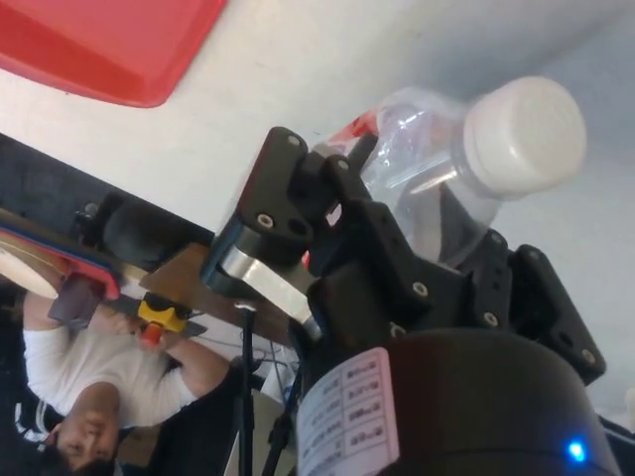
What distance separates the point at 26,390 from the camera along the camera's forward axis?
2.064 m

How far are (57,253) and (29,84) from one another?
72.9 cm

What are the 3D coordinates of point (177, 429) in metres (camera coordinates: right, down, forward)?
(-0.780, 0.994, 3.329)

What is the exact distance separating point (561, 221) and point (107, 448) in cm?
157.2

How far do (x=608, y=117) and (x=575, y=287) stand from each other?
23.2 centimetres

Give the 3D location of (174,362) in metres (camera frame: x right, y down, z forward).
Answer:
(-0.471, 0.369, 1.963)

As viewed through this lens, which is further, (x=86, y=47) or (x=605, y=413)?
(x=605, y=413)

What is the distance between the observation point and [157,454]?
3.456 meters

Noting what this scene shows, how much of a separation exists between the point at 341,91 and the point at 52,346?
165.3cm

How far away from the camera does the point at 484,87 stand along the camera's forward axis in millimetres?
328

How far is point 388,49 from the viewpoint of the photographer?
323mm

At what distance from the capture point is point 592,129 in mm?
334

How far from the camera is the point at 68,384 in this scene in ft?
5.914

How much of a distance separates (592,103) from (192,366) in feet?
5.153

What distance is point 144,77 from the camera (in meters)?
0.410

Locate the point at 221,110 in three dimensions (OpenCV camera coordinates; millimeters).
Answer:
(-69, -98, 429)

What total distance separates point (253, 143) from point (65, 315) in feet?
3.104

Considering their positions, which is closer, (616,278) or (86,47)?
(86,47)

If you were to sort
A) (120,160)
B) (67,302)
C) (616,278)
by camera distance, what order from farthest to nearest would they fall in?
(67,302)
(120,160)
(616,278)

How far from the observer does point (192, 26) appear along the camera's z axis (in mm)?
346

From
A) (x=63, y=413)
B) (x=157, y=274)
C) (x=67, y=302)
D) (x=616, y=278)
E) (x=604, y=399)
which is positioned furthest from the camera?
(x=63, y=413)

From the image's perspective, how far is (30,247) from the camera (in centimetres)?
112.8

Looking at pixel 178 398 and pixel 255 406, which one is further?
pixel 178 398
